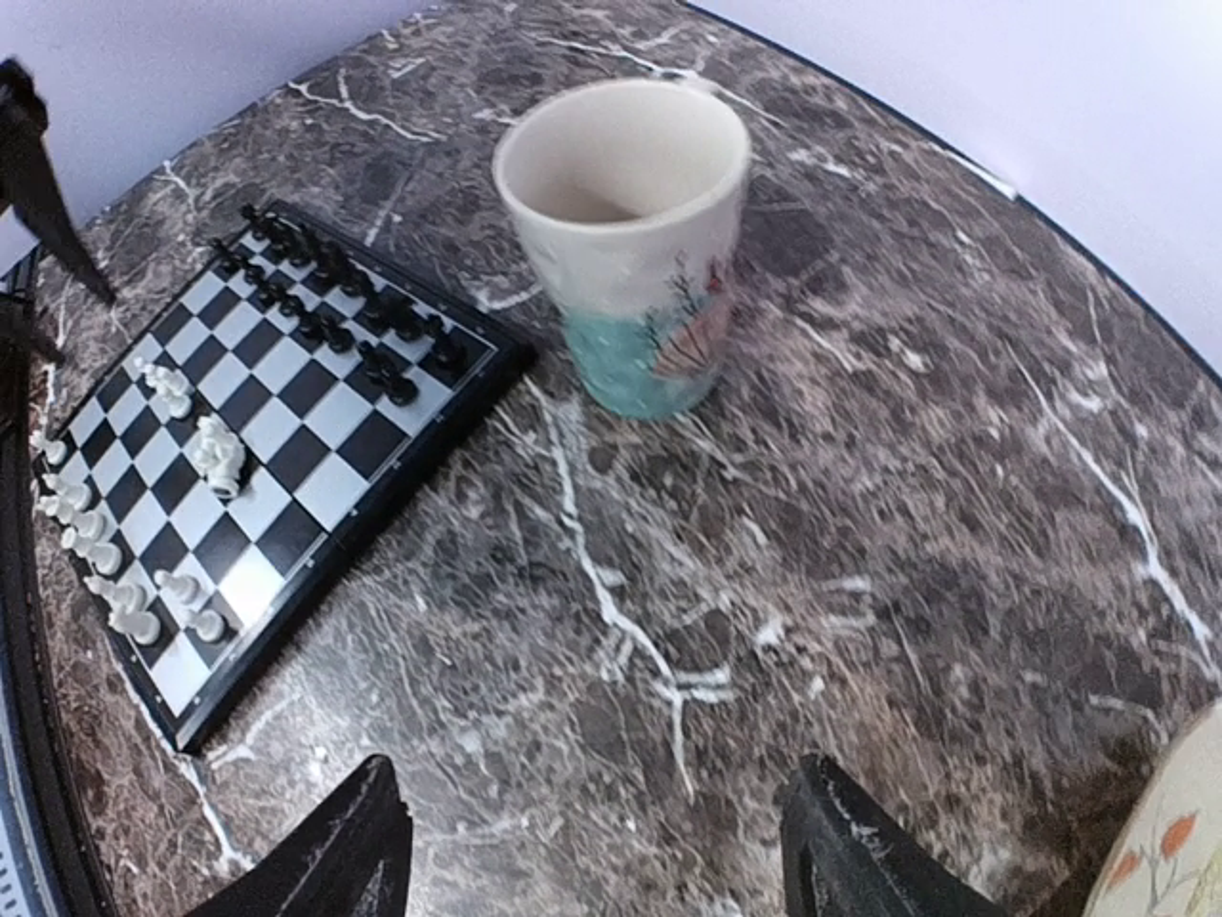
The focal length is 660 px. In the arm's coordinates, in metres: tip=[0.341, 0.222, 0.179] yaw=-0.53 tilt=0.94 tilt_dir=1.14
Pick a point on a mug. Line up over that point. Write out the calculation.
Mug: at (621, 172)
Going straight down, the gripper lands at: (652, 782)
Error right in the picture: about 0.001 m
Error up in the picture: about 0.235 m
Picture right, in the arm's axes = (cos(yaw), sin(yaw)) = (cos(-0.53), sin(-0.53)) = (0.863, -0.506)
Picture up, in the arm's axes = (-sin(yaw), cos(yaw)) = (0.506, 0.863)
Move = error right * picture right + error up * picture up = 0.001 * (0.863, -0.506) + 0.235 * (0.506, 0.863) = (0.120, 0.202) m
New position = tip + move = (0.341, 0.222) + (0.120, 0.202) = (0.461, 0.424) m
Length of the move = sqrt(0.120^2 + 0.202^2) = 0.235 m
Lined up to begin with (within 0.02 m)? 0.235 >= 0.02, so no
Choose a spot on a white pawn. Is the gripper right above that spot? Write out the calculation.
White pawn: at (180, 587)
Going straight down, the gripper lands at: (652, 782)
Error right in the picture: about -0.244 m
Error up in the picture: about 0.081 m
Picture right, in the arm's axes = (cos(yaw), sin(yaw)) = (cos(-0.53), sin(-0.53)) = (0.863, -0.506)
Picture up, in the arm's axes = (-sin(yaw), cos(yaw)) = (0.506, 0.863)
Move = error right * picture right + error up * picture up = -0.244 * (0.863, -0.506) + 0.081 * (0.506, 0.863) = (-0.170, 0.193) m
New position = tip + move = (0.341, 0.222) + (-0.170, 0.193) = (0.171, 0.415) m
Length of the move = sqrt((-0.170)^2 + 0.193^2) = 0.257 m
Lined up (within 0.02 m)? 0.257 >= 0.02, so no
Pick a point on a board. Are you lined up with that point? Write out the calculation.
Board: at (337, 453)
Going straight down, the gripper lands at: (652, 782)
Error right in the picture: about -0.157 m
Error up in the picture: about 0.155 m
Picture right, in the arm's axes = (cos(yaw), sin(yaw)) = (cos(-0.53), sin(-0.53)) = (0.863, -0.506)
Picture up, in the arm's axes = (-sin(yaw), cos(yaw)) = (0.506, 0.863)
Move = error right * picture right + error up * picture up = -0.157 * (0.863, -0.506) + 0.155 * (0.506, 0.863) = (-0.057, 0.213) m
New position = tip + move = (0.341, 0.222) + (-0.057, 0.213) = (0.284, 0.435) m
Length of the move = sqrt((-0.057)^2 + 0.213^2) = 0.220 m
Lined up (within 0.02 m)? 0.220 >= 0.02, so no
